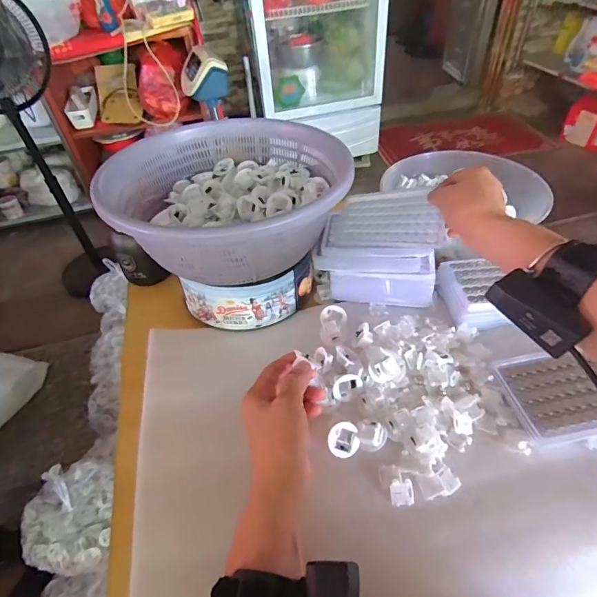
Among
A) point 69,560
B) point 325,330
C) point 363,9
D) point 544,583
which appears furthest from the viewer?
point 363,9

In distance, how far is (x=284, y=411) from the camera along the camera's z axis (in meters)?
0.343

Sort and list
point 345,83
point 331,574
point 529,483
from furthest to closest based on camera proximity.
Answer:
1. point 345,83
2. point 529,483
3. point 331,574

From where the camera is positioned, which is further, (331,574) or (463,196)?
(463,196)

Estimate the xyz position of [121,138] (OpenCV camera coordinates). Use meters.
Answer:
(-0.904, -0.816, 2.033)

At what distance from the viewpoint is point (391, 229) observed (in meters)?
0.485

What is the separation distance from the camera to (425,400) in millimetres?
412

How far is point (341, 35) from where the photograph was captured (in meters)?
1.922

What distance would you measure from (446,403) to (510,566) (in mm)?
141

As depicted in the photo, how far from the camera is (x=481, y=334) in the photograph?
18.72 inches

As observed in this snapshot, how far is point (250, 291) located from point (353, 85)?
1.958m

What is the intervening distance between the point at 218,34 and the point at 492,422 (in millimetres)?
2309

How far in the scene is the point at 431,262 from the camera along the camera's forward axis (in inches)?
19.56

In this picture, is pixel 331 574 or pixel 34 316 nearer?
pixel 331 574

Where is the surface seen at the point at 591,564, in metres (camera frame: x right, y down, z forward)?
(0.236, 0.214, 0.321)

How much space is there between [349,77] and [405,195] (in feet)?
6.050

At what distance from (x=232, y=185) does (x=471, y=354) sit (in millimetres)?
380

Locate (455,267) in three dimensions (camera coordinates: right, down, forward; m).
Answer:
(0.205, -0.040, 0.519)

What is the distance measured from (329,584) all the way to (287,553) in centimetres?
4.0

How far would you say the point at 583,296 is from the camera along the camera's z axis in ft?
0.982

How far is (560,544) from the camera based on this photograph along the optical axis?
1.081 ft

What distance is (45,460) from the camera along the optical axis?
3.719 ft

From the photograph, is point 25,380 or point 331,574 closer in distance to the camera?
point 331,574
